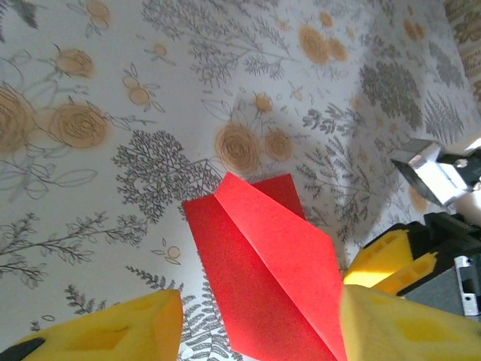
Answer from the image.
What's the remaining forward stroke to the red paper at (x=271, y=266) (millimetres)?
101 mm along the approach axis.
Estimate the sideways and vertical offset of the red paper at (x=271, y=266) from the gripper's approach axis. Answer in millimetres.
Shift 9 mm right and 70 mm down.
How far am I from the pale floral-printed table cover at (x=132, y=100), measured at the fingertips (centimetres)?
Approximately 15.8 cm.
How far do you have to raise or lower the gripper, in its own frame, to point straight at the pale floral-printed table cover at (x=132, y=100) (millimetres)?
Shift 38 mm up.
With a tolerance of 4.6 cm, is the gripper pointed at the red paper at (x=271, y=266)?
no
